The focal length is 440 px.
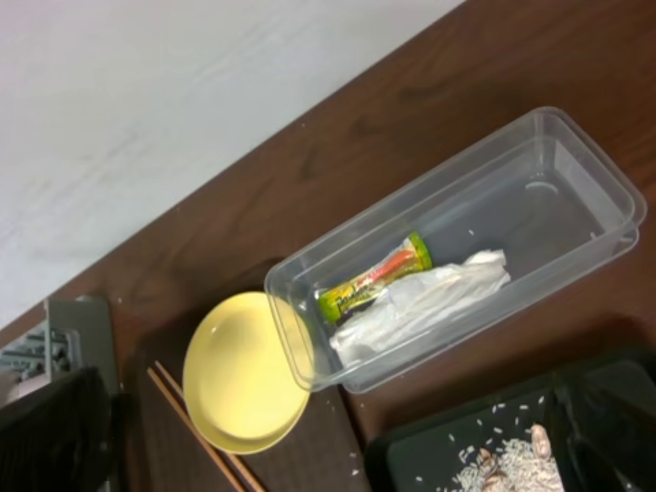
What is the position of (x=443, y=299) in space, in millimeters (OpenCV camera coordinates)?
(117, 55, 450)

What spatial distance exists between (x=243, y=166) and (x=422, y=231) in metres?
0.301

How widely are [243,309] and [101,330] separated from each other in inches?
9.99

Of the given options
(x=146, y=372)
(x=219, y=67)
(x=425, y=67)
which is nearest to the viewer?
(x=219, y=67)

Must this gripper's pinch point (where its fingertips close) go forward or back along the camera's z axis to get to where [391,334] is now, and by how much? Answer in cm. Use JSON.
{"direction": "forward", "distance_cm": 36.4}

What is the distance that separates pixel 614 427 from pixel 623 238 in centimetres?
40.9

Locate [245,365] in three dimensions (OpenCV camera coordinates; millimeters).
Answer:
(-102, 148, 547)

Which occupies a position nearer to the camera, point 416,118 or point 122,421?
point 416,118

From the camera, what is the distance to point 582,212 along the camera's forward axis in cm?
43.1

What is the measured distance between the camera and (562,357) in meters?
0.408

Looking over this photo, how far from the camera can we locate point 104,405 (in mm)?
98

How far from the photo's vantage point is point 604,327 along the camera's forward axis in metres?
0.400

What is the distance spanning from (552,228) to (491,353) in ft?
0.452

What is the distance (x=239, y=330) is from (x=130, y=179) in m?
0.271

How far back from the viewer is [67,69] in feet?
1.548

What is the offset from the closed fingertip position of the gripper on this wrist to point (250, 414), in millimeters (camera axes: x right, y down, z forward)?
(-90, 165, 428)

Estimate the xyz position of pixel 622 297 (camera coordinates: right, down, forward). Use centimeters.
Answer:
(26.6, 4.6, 40.2)

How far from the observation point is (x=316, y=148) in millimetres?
611

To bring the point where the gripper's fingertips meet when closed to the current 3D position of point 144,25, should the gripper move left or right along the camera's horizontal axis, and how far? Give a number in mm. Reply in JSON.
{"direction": "left", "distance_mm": 193}

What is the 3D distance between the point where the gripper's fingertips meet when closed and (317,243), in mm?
363

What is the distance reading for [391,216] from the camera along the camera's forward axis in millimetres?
483

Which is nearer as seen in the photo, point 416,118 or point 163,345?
point 416,118

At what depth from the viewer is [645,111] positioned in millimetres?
445

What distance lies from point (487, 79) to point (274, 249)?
0.337 meters

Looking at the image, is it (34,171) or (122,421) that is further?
(122,421)

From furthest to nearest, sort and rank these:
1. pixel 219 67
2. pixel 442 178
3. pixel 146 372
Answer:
pixel 146 372, pixel 219 67, pixel 442 178

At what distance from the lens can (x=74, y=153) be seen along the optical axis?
55.9 cm
